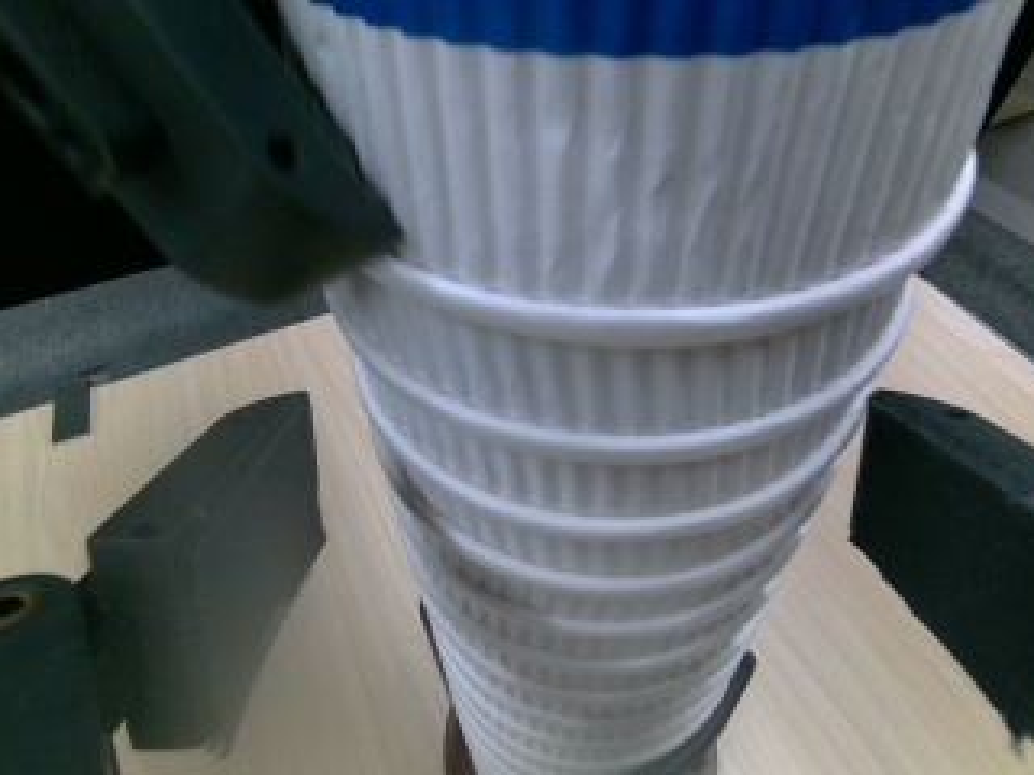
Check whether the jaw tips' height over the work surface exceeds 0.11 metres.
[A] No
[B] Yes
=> B
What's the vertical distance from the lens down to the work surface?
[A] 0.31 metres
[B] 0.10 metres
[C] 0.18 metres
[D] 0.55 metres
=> A
